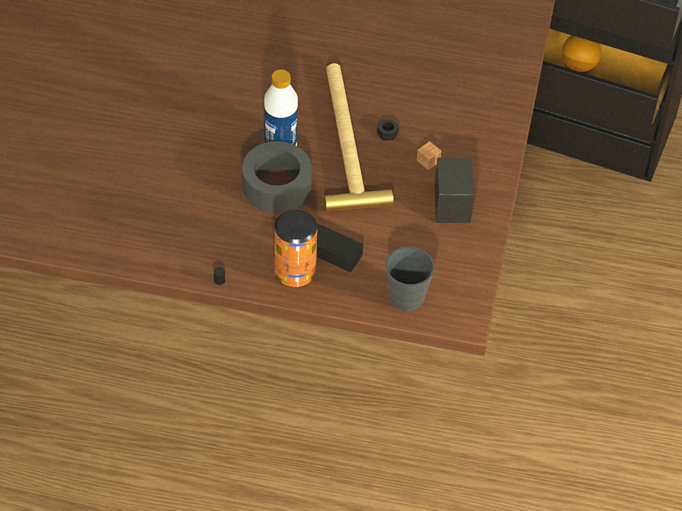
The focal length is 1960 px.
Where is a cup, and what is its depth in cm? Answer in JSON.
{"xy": [408, 277], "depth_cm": 310.8}
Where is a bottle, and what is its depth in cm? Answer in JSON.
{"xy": [280, 110], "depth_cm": 318.1}
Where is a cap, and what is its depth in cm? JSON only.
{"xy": [219, 275], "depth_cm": 309.3}
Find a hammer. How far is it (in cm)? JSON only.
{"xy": [349, 155], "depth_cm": 325.0}
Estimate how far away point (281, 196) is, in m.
3.172
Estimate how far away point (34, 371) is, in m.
4.019
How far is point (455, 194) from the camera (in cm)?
314.4
